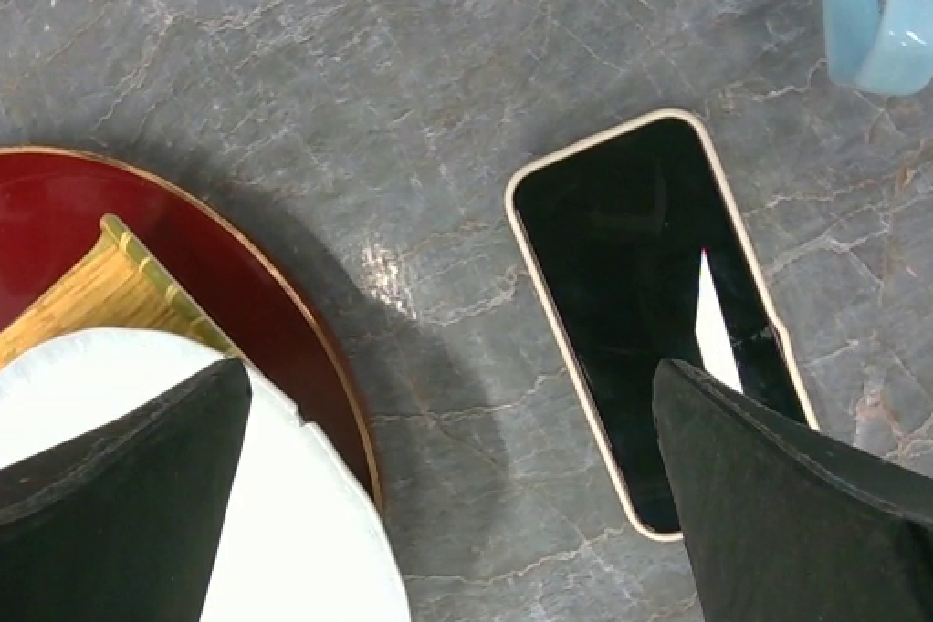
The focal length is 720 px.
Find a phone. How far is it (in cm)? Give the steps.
Location: (627, 223)
Endpoints: (567, 363), (764, 285)
Apparent size = √((764 − 567)² + (363 − 285)²) = 212 px
Physical size ≈ 7.4 cm
Distance from the camera = focal length × physical size ÷ apparent size = 720 × 7.4 ÷ 212 = 25.1 cm
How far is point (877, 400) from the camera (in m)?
0.255
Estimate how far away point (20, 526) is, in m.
0.072
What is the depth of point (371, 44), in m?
0.279
